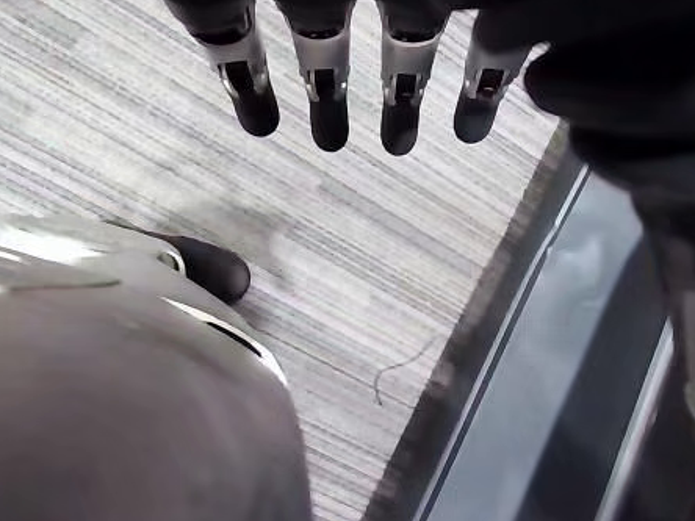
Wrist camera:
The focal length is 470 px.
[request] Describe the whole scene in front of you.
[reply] Your black and silver fingers reach in from the top, and a smooth grey part with another dark fingertip fills the lower left. Below is a light grey floor with fine darker lines and a thin, curved strand lying on it. On the right is a dark border beside a shiny, bluish-grey surface.
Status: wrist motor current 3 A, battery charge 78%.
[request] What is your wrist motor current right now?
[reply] My wrist motor current is 3 A.
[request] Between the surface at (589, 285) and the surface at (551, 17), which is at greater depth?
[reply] surface at (589, 285)
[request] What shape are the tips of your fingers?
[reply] Rounded, like short cylinders
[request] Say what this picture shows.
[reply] It shows a robotic hand with dark fingertips above a pale floor with thin streaks, next to a dark-edged, glossy surface.
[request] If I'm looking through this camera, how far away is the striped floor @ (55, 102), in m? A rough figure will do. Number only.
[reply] 0.56
